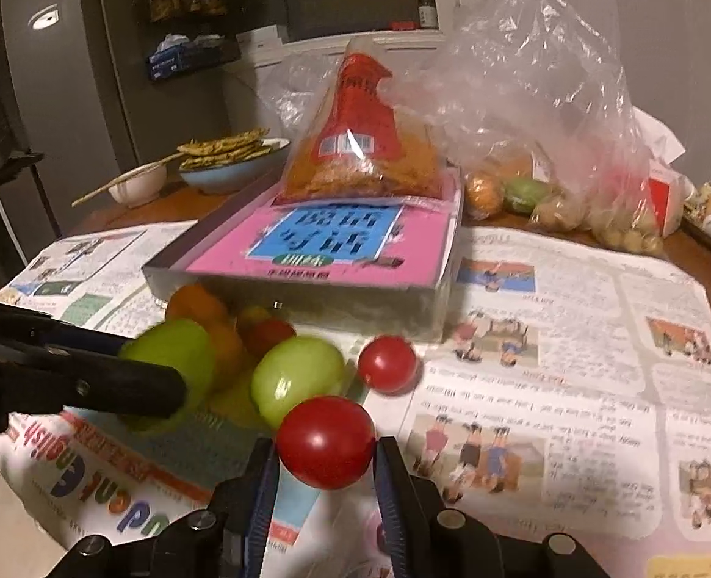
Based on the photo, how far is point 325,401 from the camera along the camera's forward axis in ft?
0.38

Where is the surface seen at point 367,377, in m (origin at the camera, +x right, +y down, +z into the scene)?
(0.006, 0.044, 0.183)

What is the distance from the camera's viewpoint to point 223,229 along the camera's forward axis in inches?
14.18

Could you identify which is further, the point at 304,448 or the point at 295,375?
the point at 295,375

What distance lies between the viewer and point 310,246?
32.0 centimetres

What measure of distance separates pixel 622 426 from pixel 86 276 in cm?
51.3

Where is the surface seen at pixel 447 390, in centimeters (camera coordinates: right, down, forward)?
(4.9, 5.2, 18.9)

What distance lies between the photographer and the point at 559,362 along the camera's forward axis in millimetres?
196

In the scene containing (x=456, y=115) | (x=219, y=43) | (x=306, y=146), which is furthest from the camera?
(x=219, y=43)

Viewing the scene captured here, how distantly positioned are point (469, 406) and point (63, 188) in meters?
1.36

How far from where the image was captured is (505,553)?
2.45 inches

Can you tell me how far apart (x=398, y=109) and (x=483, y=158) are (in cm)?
11.2

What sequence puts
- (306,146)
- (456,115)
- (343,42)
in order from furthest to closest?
(343,42) > (306,146) > (456,115)

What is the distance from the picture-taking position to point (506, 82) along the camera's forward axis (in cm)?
29.9

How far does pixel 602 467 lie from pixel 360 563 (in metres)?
0.12

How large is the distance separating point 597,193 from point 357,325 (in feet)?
0.88

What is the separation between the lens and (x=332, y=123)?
15.62 inches

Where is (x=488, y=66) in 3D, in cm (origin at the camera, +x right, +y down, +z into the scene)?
(13.4, -22.8, 31.1)

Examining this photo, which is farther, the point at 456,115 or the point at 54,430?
the point at 456,115

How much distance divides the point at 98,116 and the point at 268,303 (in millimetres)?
988

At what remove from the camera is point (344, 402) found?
11.7cm

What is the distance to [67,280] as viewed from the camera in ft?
1.20

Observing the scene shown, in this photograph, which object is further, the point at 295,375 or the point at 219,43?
the point at 219,43
